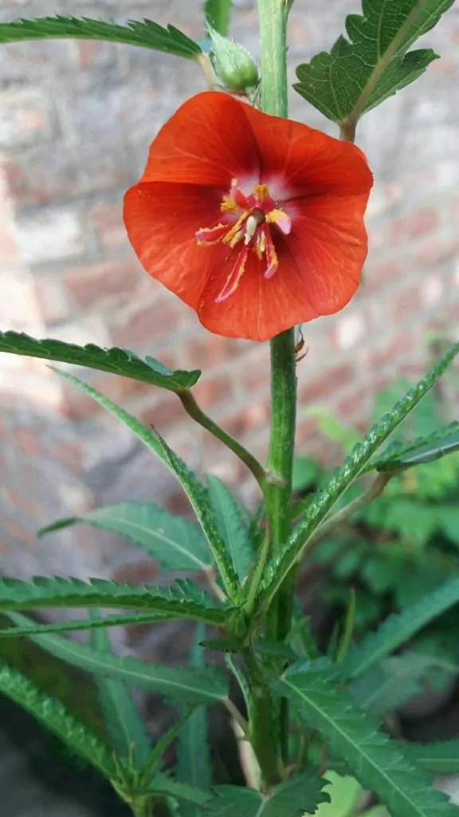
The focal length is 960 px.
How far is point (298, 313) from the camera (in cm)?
20.8
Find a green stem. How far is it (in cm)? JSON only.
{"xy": [222, 436], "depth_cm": 21.8}
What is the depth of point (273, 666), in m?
0.238
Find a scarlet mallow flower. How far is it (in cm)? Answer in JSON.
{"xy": [249, 216], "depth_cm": 21.1}
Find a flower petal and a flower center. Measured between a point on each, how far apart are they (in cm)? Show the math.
Flower petal: pixel (305, 159), depth ≈ 19.7 cm
Flower center: pixel (247, 231), depth ≈ 21.0 cm
Offset across the image ≈ 1.7 cm
Depth offset = 21.0 - 19.7 = 1.3 cm
Distance = √(offset across the image² + depth offset²) = √(1.7² + 1.3²) = 2.1 cm
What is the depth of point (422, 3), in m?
0.188
